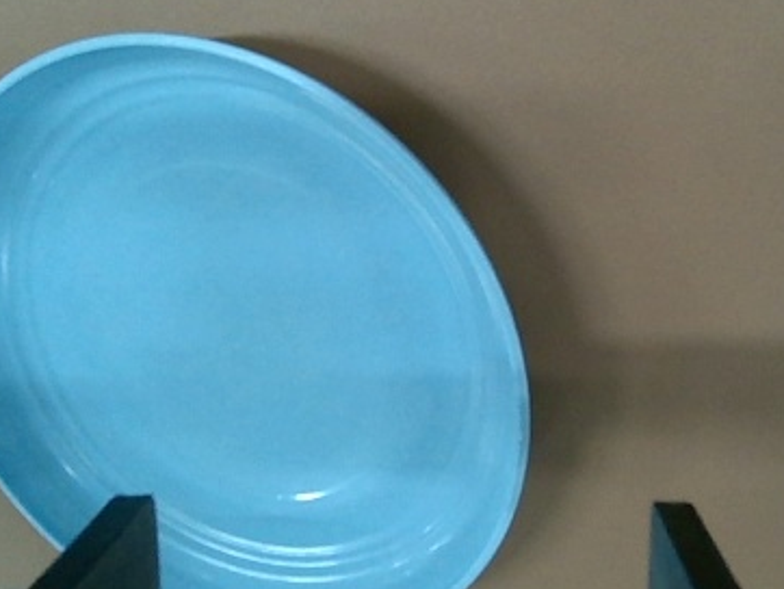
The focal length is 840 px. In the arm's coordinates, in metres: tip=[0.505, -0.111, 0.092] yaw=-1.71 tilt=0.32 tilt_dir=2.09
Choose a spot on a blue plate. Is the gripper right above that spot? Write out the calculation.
Blue plate: pixel (208, 299)
Spot straight below the gripper: (498, 339)
Offset right in the image ≈ -0.097 m
Offset up in the image ≈ 0.000 m
Image right, in the arm's axes = (cos(yaw), sin(yaw)) = (cos(-1.71), sin(-1.71)) = (-0.139, -0.990)
Image up, in the arm's axes = (-sin(yaw), cos(yaw)) = (0.990, -0.139)
Move = offset right · image right + offset up · image up = -0.097 · (-0.139, -0.990) + 0.000 · (0.990, -0.139) = (0.013, 0.096) m
Goal = tip + move = (0.505, -0.111) + (0.013, 0.096) = (0.518, -0.015) m
Distance to move = √(0.013² + 0.096²) = 0.097 m
Lined up (within 0.02 m)? 0.097 ≥ 0.02, so no
